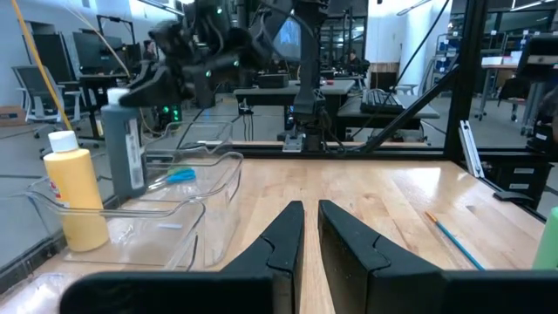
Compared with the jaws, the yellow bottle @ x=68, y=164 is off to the left.
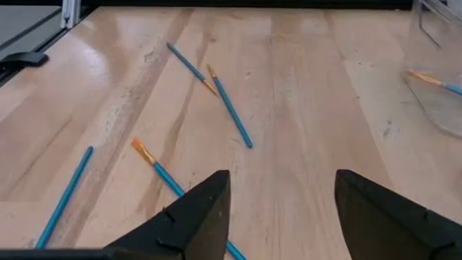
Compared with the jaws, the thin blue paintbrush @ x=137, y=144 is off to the left.
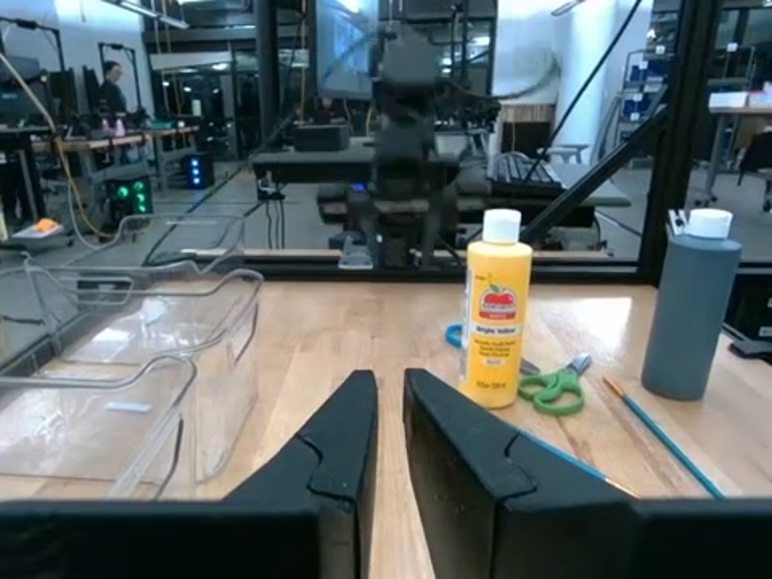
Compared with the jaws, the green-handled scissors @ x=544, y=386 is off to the right.
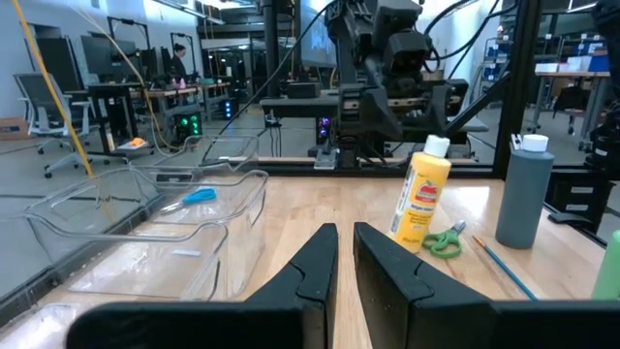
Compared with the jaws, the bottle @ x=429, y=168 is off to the right.
